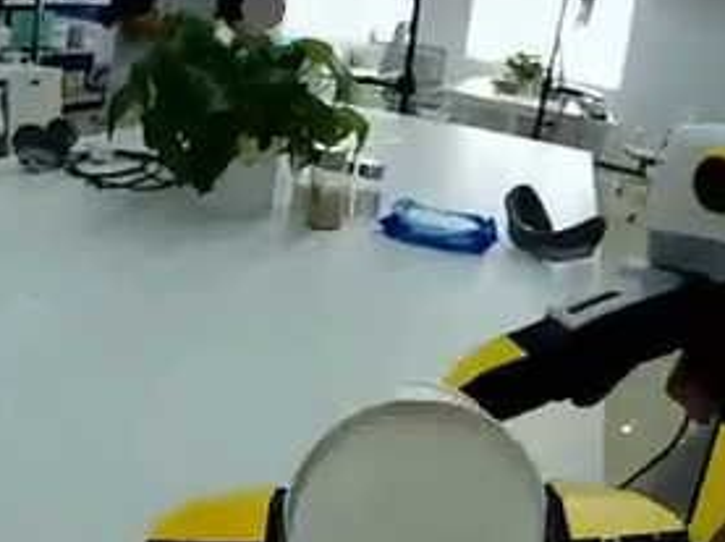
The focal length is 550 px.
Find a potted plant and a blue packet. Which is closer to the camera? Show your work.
Potted plant: at (229, 100), depth ≈ 69.0 cm
Blue packet: at (414, 223), depth ≈ 82.0 cm
Comparison: 69.0 < 82.0
Closer to the camera: potted plant
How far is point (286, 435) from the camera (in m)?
0.400
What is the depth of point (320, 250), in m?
0.750
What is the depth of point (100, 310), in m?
0.514
